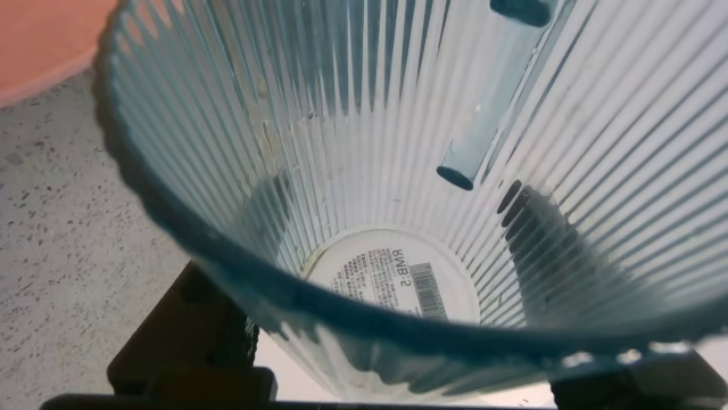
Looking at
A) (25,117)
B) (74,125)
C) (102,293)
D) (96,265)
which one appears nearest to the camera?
(25,117)

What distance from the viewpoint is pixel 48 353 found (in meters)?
0.231

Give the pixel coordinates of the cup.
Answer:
[456, 205]

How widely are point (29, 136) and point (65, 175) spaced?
31mm

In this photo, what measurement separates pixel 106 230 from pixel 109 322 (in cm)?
9.8

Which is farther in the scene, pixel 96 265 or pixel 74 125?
pixel 96 265

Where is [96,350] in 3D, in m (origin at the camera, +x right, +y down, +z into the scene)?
(-0.204, 0.108, 0.281)

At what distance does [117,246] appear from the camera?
0.804 feet

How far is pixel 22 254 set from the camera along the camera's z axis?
177 millimetres

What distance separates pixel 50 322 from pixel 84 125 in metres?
0.129

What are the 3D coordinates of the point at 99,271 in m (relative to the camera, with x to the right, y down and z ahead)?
(-0.171, 0.041, 0.239)

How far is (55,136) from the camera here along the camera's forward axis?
164mm

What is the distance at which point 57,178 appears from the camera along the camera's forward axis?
0.575 ft

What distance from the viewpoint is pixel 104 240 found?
0.230 meters

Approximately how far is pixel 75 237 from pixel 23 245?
0.098 feet

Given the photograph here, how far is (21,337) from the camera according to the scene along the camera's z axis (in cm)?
20.3

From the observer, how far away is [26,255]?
180 mm

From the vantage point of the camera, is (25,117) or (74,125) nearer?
(25,117)
